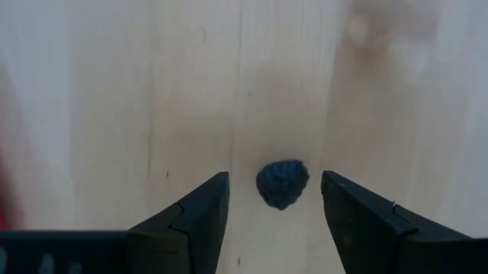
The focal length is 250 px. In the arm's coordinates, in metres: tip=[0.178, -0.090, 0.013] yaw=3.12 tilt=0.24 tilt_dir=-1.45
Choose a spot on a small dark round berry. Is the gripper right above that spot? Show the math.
Small dark round berry: pixel (282, 183)
Where the gripper would land: (269, 182)
Gap right in the image: about 0.006 m
Gap up in the image: about 0.000 m
Image right, in the arm's axes = (cos(yaw), sin(yaw)) = (cos(3.12), sin(3.12)) = (-1.000, 0.022)
Image up, in the arm's axes = (-sin(yaw), cos(yaw)) = (-0.022, -1.000)
Move = gap right * image right + gap up * image up = 0.006 * (-1.000, 0.022) + 0.000 * (-0.022, -1.000) = (-0.006, 0.000) m
Goal = tip + move = (0.178, -0.090) + (-0.006, 0.000) = (0.172, -0.090) m
Distance to move = sqrt((-0.006)^2 + 0.000^2) = 0.006 m
Lined up (within 0.02 m)? 0.006 < 0.02, so yes
